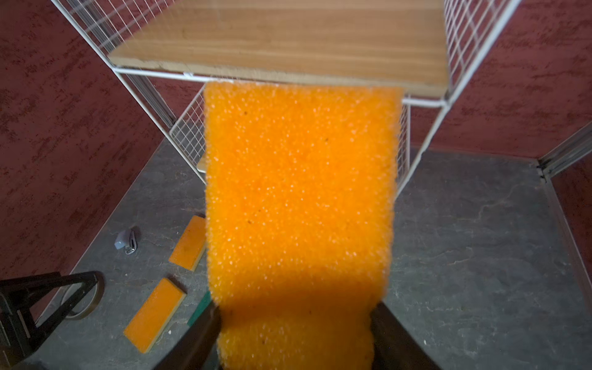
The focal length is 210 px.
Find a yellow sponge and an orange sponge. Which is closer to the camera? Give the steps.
Yellow sponge: at (146, 325), depth: about 43.9 cm
Orange sponge: at (303, 144), depth: about 7.1 cm
Comparison: 7.1 < 43.9
Answer: orange sponge
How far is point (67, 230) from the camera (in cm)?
57.1
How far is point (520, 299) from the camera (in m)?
0.397
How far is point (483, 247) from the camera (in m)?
0.449
